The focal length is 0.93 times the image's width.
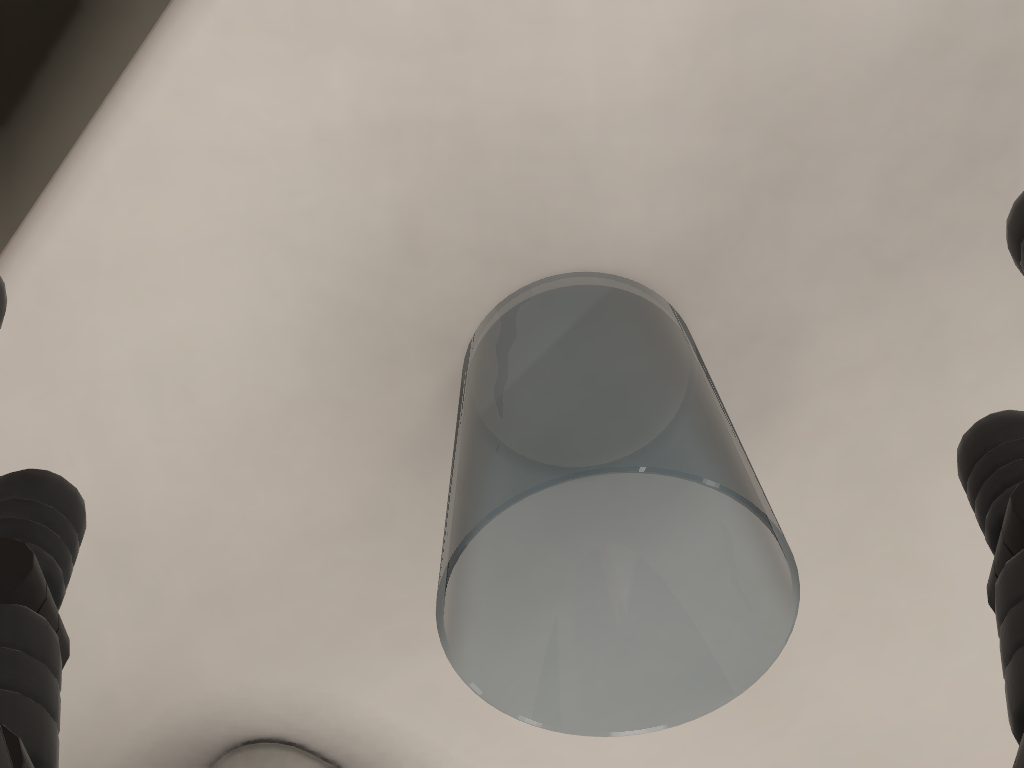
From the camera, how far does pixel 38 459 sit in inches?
15.38

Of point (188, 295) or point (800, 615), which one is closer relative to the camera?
point (188, 295)

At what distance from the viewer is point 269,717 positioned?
0.471 m

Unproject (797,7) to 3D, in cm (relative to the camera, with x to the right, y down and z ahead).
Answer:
(9.2, -12.1, 30.8)

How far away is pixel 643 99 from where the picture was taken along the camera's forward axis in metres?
0.322

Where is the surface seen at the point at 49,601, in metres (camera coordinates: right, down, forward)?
(-0.061, 0.029, 0.126)

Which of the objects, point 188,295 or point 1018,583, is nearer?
point 1018,583

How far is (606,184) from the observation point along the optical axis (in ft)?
1.104

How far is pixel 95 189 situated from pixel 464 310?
0.136 m

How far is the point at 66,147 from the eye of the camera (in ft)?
3.739

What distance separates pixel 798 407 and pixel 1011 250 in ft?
0.875

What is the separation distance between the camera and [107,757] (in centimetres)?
48.4

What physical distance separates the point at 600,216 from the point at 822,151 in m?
0.079

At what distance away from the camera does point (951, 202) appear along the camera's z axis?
13.47 inches

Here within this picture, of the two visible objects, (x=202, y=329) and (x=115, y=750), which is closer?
(x=202, y=329)

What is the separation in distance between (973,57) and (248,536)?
33.2cm

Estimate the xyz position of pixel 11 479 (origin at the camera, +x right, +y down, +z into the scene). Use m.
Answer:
(-0.073, 0.014, 0.140)

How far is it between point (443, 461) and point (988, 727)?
317mm

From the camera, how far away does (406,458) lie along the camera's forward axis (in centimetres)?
39.4

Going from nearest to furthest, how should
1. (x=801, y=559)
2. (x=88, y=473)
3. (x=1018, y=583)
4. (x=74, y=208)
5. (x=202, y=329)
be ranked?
(x=1018, y=583) → (x=74, y=208) → (x=202, y=329) → (x=88, y=473) → (x=801, y=559)

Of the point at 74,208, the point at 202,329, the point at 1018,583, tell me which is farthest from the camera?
the point at 202,329

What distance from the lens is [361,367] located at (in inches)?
14.64

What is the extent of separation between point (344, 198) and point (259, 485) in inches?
5.22
